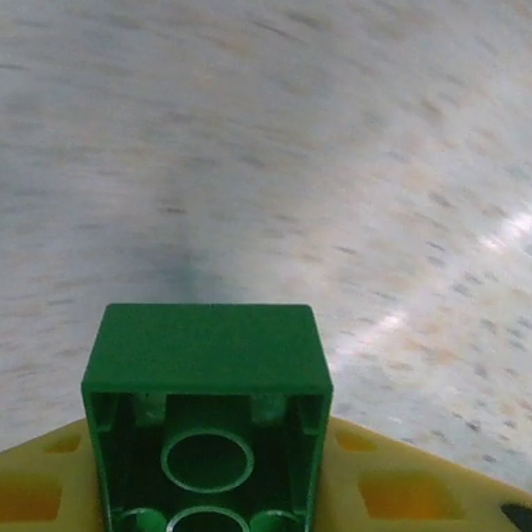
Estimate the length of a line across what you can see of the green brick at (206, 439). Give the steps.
True size ≈ 2.9 cm
Edges: (92, 439), (322, 439)
Size in the image = 322 - 92 = 230 px
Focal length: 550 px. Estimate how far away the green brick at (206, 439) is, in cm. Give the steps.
Depth = focal length · true size / size in the image = 550 · 2.9 / 230 = 6.9 cm
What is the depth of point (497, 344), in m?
0.137
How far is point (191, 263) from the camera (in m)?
0.139
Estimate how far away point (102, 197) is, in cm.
13.6
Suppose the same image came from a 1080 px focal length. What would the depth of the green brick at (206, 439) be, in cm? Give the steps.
Depth = focal length · true size / size in the image = 1080 · 2.9 / 230 = 13.6 cm
